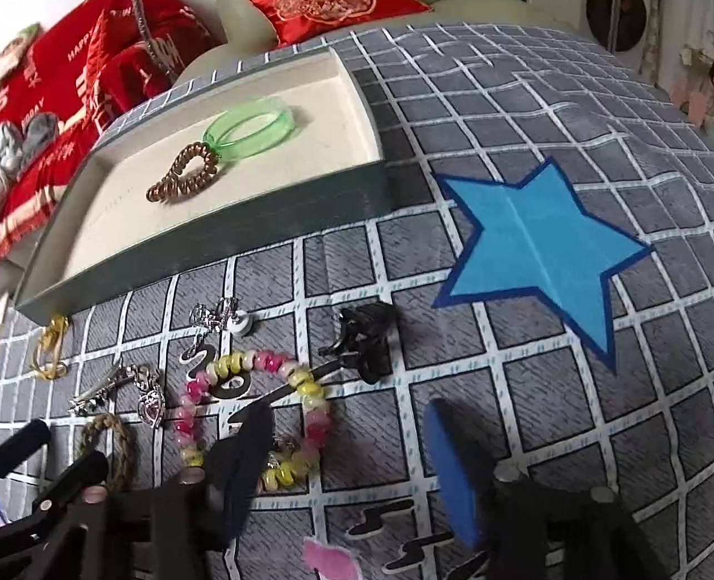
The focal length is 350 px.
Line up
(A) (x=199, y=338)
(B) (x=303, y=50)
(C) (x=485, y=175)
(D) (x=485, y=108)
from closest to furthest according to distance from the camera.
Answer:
(A) (x=199, y=338), (C) (x=485, y=175), (D) (x=485, y=108), (B) (x=303, y=50)

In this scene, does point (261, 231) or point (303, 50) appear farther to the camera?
point (303, 50)

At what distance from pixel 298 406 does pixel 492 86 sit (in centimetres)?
28.4

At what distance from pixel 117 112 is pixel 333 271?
93.3 cm

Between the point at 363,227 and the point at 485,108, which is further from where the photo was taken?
the point at 485,108

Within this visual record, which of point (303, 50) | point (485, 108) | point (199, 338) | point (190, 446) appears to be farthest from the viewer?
point (303, 50)

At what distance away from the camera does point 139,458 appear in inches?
5.08

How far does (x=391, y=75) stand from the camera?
27.4cm

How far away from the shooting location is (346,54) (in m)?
0.327

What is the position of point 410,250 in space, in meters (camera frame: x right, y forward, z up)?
(0.025, 0.164, 0.019)

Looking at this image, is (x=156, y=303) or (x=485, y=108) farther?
(x=485, y=108)

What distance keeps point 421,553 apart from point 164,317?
0.171 m

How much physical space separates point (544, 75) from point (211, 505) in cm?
38.9

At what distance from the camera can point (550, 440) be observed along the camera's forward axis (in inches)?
4.21

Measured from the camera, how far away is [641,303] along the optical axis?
127 millimetres

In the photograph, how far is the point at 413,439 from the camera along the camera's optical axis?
118 mm

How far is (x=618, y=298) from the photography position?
0.430 feet

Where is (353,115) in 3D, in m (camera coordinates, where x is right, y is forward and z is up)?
(-0.002, 0.237, 0.132)

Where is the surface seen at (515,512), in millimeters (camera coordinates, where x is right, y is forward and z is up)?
(36, 58, -48)

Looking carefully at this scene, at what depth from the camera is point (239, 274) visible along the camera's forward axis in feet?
0.575

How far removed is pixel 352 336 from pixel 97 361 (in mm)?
164

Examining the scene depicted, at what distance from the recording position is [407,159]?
201mm

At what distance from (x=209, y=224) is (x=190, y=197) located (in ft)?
0.259
